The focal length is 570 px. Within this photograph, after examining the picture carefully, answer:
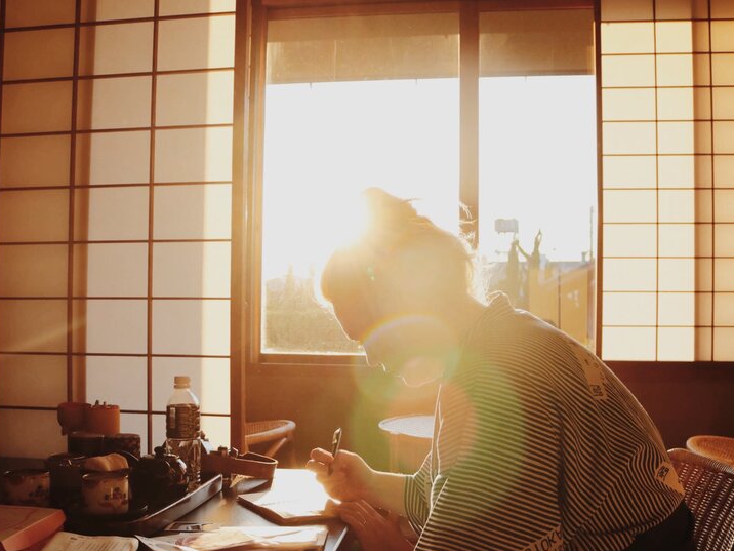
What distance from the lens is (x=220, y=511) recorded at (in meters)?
1.39

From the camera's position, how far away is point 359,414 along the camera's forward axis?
3916 mm

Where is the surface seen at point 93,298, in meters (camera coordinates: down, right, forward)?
(0.10, -1.20, 2.58)

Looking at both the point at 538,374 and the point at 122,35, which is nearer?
the point at 538,374

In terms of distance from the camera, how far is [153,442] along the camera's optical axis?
247 cm

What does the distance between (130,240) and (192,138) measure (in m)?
0.53

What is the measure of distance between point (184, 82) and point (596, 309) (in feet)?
9.14

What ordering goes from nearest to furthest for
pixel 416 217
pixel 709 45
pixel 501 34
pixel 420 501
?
1. pixel 416 217
2. pixel 420 501
3. pixel 709 45
4. pixel 501 34

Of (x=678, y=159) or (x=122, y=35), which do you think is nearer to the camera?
(x=122, y=35)

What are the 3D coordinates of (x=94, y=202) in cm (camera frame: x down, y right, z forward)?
(-32, -121, 261)

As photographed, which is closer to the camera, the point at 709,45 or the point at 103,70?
the point at 103,70

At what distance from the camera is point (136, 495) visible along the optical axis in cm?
135

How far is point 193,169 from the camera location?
2565 millimetres

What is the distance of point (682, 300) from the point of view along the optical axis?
3.77 meters

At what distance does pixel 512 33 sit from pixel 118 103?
10.6 feet

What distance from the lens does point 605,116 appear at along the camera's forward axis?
3805 mm

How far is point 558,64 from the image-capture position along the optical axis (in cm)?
482

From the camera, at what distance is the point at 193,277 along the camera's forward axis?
253 centimetres

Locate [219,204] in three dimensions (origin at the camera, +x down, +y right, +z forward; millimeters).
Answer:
(-308, -642, 2552)

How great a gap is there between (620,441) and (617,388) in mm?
115

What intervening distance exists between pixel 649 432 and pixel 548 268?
4305 millimetres

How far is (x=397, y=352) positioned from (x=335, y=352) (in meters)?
3.03

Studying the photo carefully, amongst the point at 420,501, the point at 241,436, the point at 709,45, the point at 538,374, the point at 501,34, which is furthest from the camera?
the point at 501,34
